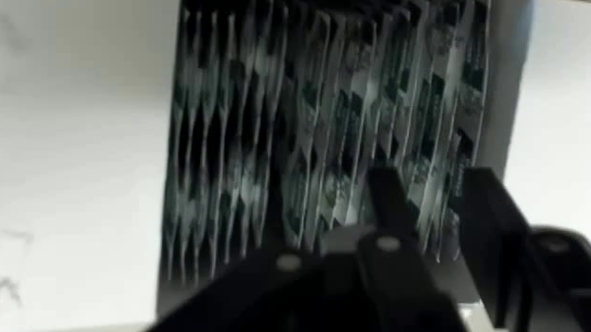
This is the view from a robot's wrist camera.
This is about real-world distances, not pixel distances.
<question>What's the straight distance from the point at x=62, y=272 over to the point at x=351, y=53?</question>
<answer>Approx. 109 mm</answer>
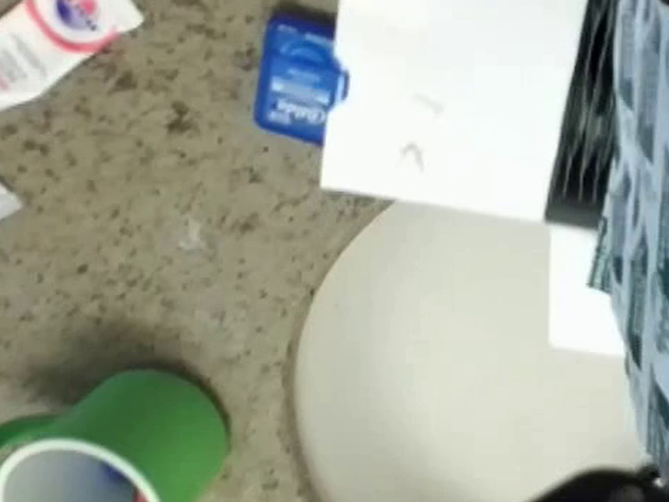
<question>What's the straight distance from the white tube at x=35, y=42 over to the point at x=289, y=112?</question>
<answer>Approx. 116 mm</answer>
